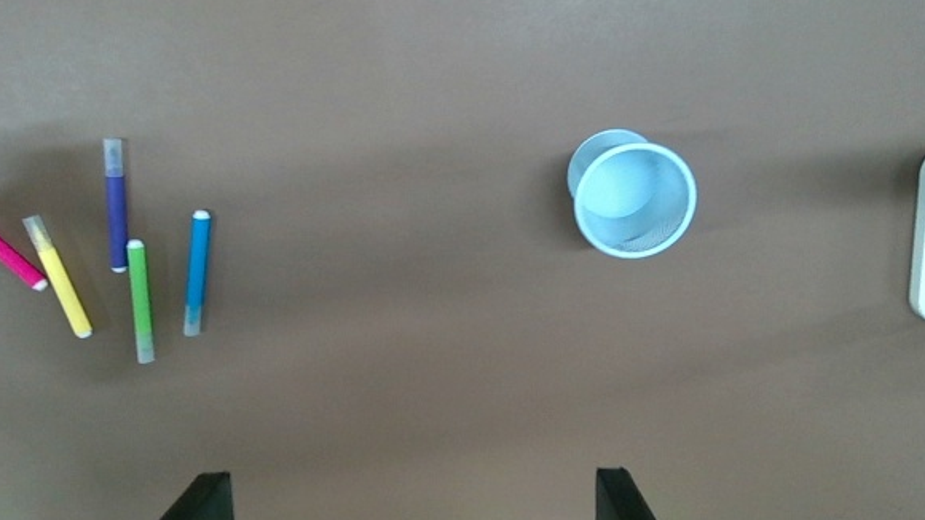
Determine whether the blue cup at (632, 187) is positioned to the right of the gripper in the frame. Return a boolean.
True
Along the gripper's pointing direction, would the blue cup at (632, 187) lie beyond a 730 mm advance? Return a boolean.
False
